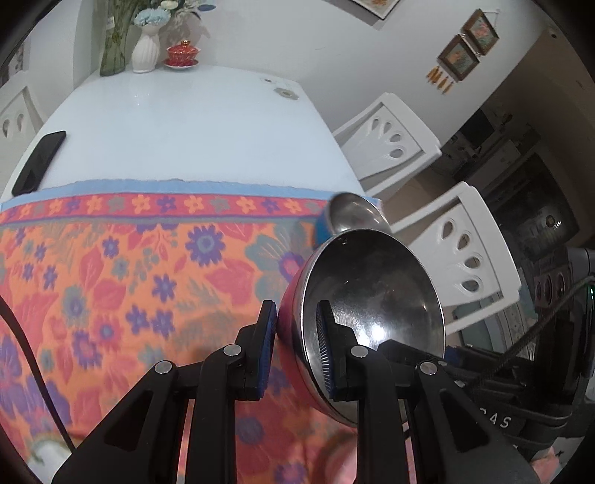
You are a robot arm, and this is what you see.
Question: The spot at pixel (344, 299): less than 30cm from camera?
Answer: Yep.

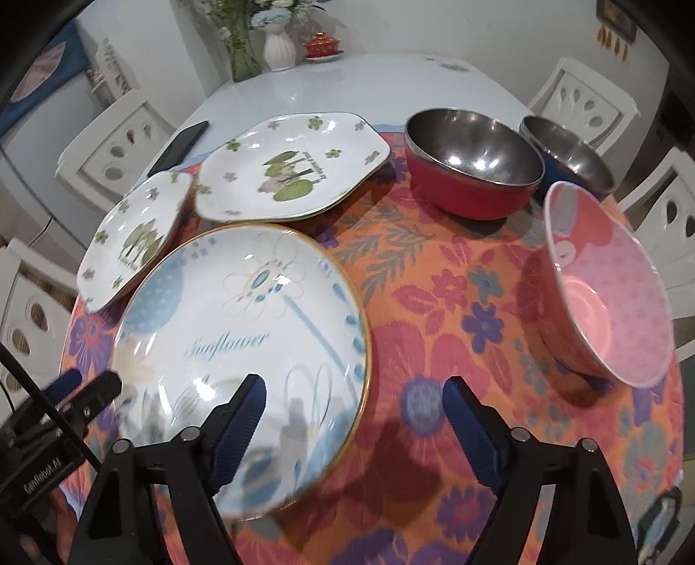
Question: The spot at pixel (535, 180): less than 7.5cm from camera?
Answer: Nope.

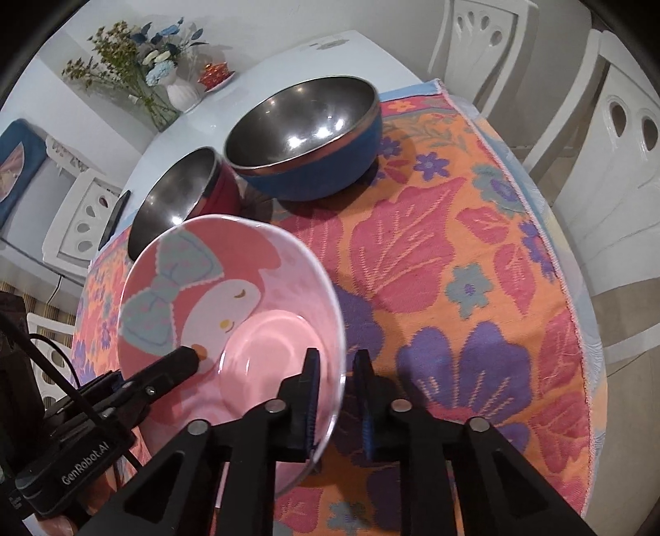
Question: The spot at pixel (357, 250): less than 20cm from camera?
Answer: Yep.

